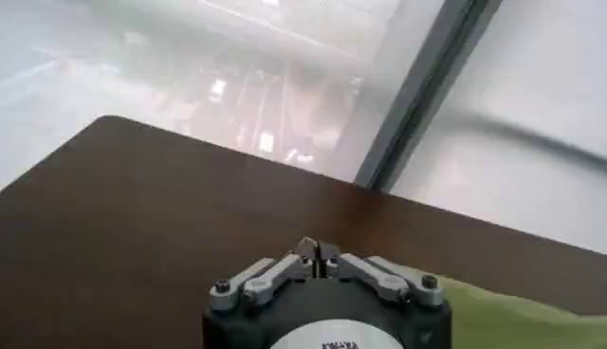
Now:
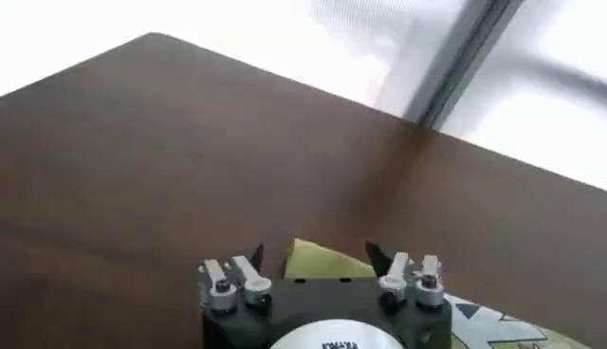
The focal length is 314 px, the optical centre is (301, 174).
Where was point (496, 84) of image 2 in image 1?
[444, 139]
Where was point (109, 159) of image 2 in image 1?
[53, 307]
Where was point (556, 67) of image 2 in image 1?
[494, 124]
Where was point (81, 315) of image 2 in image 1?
out of view
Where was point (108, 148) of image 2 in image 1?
[52, 291]
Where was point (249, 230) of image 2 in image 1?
out of view
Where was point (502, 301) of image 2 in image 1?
out of view
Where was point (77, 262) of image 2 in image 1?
out of view
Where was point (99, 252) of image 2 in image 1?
out of view
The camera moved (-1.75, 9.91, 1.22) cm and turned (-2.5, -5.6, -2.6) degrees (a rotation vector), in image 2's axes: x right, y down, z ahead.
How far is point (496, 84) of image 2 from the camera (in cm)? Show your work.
In image 1: (444, 139)
Lens distortion: small
With the camera's turn undone = (444, 139) rotated by (2.5, 5.6, 2.6) degrees = (486, 130)
Disparity in y = 130 - 84 = 46 px
Pixels from centre = 130 - 174 = -44 px
Depth = (focal length * move down - pixels from centre * move ahead) / disparity = (314 * 9.91 - (-44) * 1.22) / 46 = (3111.74 - (-53.68)) / 46 = 3165.42 / 46 = 68.8 cm
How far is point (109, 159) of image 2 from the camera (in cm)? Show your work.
In image 1: (53, 307)
Lens distortion: small
With the camera's turn undone = (53, 307) rotated by (2.5, 5.6, 2.6) degrees = (98, 273)
Disparity in y = 273 - 159 = 114 px
Pixels from centre = 273 - 174 = 99 px
Depth = (focal length * move down - pixels from centre * move ahead) / disparity = (314 * 9.91 - 99 * 1.22) / 114 = (3111.74 - 120.78) / 114 = 2990.96 / 114 = 26.2 cm
